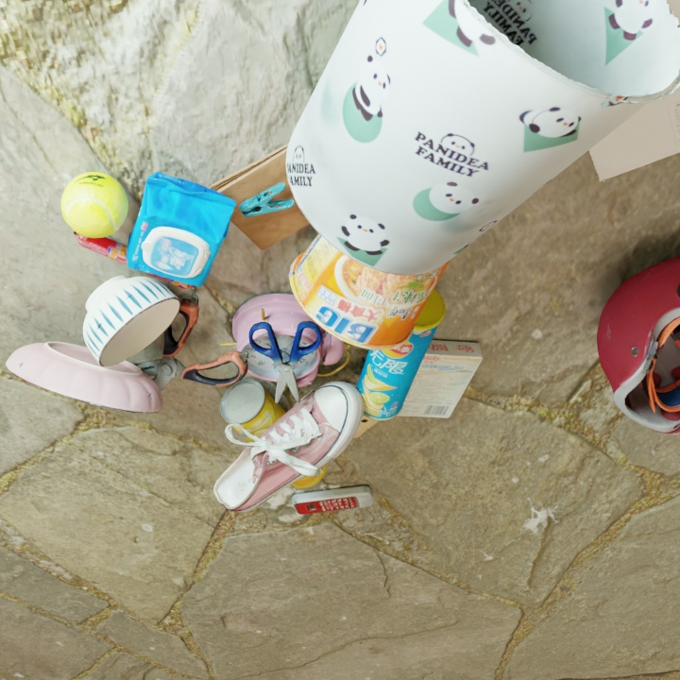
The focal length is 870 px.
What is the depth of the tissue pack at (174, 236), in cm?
89.4
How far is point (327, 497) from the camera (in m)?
1.467
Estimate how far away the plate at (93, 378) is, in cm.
104.8
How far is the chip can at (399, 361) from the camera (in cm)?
108.8
